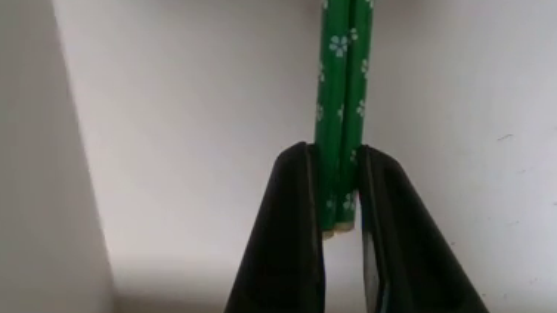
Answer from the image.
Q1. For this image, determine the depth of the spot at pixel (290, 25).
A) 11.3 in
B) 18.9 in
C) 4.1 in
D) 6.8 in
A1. D

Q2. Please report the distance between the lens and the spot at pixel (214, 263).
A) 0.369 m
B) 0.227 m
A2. B

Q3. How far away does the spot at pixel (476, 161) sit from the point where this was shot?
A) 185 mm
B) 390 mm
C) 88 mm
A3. A

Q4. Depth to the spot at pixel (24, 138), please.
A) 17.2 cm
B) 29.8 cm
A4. A

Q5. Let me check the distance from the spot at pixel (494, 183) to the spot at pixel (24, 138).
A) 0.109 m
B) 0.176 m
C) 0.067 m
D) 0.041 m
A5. B

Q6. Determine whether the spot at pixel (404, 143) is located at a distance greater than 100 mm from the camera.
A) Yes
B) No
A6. A

